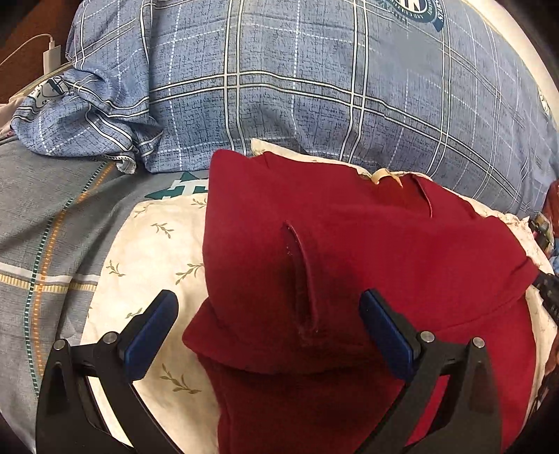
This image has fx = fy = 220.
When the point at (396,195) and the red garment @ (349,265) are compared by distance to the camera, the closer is the red garment @ (349,265).
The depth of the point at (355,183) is 20.2 centimetres.
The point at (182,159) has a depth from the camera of 24.7 centimetres.
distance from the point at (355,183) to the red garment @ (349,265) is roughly 11.6 centimetres
